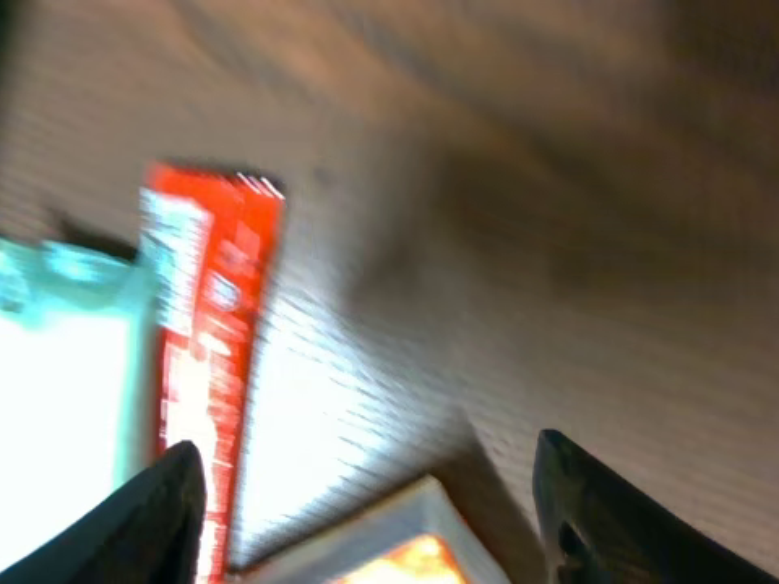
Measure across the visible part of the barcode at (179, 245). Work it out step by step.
Actual size ≈ 3.5 cm
Opposite edges: (175, 197), (188, 334)
Size in pixels = √((188 − 175)² + (334 − 197)²) = 138 px
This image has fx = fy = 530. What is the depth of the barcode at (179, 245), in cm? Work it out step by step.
Depth = focal length × actual size ÷ size in pixels = 530 × 3.5 ÷ 138 = 13.4 cm
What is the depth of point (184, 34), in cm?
13.0
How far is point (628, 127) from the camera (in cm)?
11.9
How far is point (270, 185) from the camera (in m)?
0.13
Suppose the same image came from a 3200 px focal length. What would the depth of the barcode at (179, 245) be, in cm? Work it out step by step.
Depth = focal length × actual size ÷ size in pixels = 3200 × 3.5 ÷ 138 = 81.2 cm
